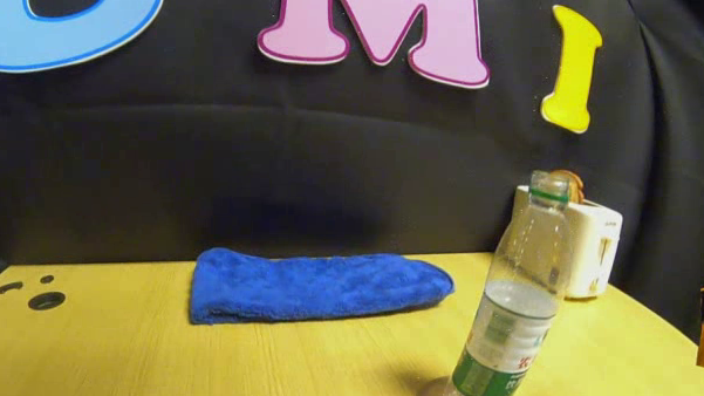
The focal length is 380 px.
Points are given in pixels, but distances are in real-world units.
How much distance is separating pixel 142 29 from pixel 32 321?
45.9 cm

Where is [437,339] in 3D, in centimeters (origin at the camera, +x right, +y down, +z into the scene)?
(11.6, 18.6, 43.5)

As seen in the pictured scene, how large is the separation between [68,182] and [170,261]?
226 mm

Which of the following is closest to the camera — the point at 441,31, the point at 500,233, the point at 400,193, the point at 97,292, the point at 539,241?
the point at 539,241

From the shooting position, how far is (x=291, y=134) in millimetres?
527

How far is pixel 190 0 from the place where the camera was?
1.321 ft

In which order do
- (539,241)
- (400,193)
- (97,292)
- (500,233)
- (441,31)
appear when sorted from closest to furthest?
(539,241), (97,292), (441,31), (400,193), (500,233)

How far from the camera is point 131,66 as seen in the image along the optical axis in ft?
1.320

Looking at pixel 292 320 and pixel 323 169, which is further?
pixel 323 169

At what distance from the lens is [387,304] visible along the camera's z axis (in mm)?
492

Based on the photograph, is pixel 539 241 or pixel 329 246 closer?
pixel 539 241

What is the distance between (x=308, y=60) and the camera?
490 millimetres

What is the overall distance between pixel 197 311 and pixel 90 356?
0.147 m

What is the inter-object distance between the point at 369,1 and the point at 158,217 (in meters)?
0.488

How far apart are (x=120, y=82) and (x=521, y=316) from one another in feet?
1.690

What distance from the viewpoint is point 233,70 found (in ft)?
1.515

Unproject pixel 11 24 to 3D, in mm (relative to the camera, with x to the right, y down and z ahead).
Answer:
(-382, -296, 291)

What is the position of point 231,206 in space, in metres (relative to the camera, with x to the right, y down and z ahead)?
(-0.177, 0.013, 0.543)

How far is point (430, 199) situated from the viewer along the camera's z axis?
0.663m

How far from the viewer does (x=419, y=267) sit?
0.559m

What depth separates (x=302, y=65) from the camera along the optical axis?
1.620 ft

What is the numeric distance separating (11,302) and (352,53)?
65.1 cm
